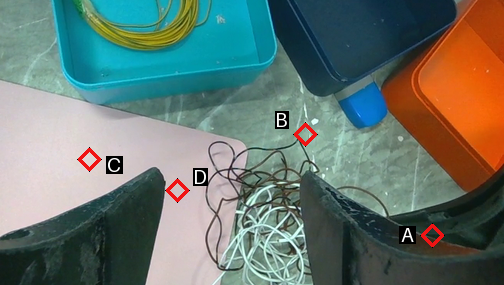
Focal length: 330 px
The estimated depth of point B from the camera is 36.5 centimeters.
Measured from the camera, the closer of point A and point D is point A.
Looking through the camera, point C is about 30.2 centimeters away.
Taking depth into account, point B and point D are 14.8 centimeters apart.
